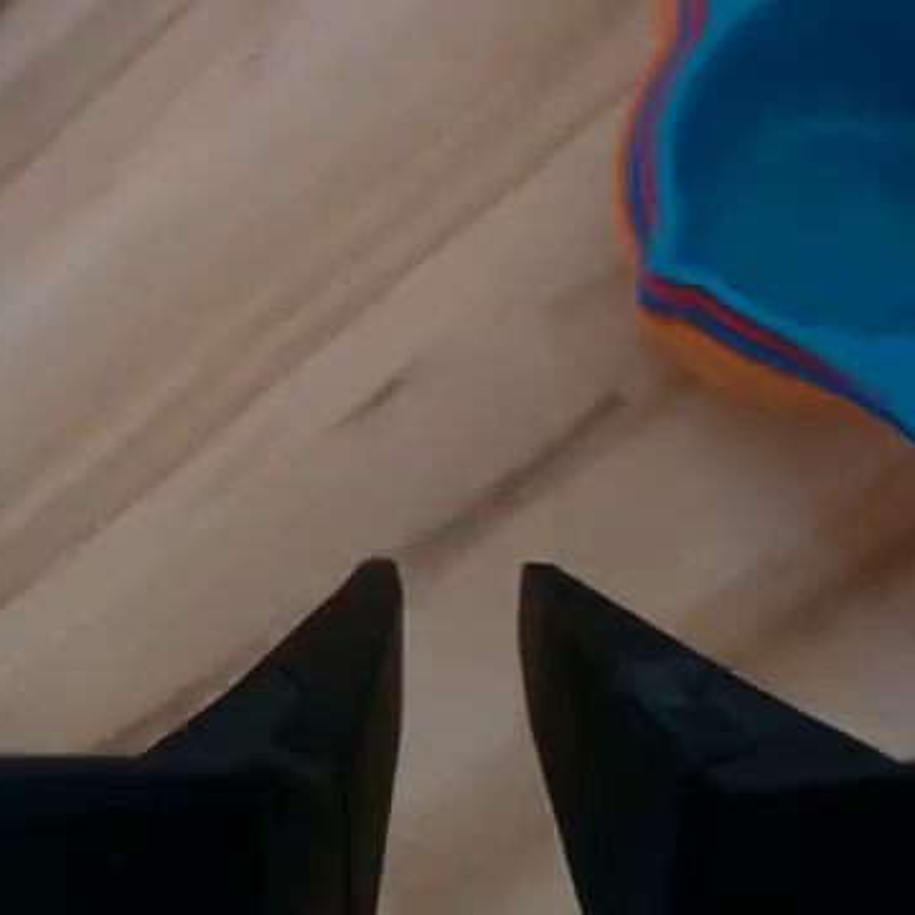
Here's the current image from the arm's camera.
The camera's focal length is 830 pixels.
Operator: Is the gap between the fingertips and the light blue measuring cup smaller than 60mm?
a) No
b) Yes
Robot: a) No
